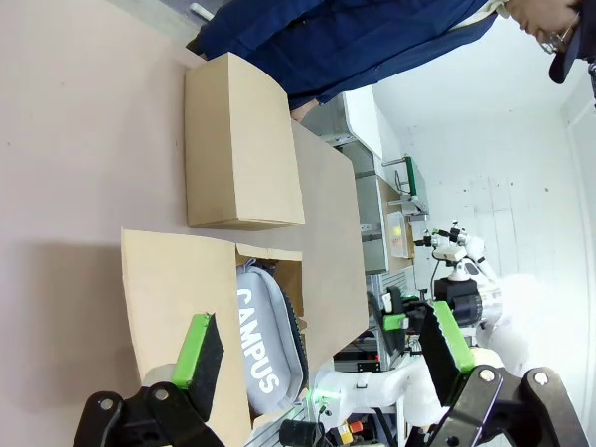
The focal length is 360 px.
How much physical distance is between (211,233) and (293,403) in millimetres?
289

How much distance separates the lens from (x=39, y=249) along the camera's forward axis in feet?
0.935

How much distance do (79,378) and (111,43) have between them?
39.9 centimetres

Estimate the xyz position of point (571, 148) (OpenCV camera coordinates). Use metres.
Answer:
(2.815, -0.778, 2.899)

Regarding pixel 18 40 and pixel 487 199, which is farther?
pixel 487 199

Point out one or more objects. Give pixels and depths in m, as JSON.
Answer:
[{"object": "pouch", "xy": [265, 340], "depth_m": 0.478}, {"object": "box", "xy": [170, 290], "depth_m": 0.304}]

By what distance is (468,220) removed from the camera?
342.2 cm

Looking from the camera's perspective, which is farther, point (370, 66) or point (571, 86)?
point (571, 86)

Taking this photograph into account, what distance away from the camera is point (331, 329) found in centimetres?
90.0

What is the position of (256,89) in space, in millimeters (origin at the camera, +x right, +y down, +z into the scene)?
(-63, -203, 521)

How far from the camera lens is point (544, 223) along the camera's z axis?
2.983 m

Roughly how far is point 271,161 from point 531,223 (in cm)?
345.2

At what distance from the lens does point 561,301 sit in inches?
109.54

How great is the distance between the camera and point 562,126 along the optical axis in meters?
2.961

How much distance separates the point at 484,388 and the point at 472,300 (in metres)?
0.546

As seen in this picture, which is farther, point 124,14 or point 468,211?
point 468,211

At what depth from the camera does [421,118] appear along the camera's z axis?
11.766 feet

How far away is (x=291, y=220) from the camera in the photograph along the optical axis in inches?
22.06
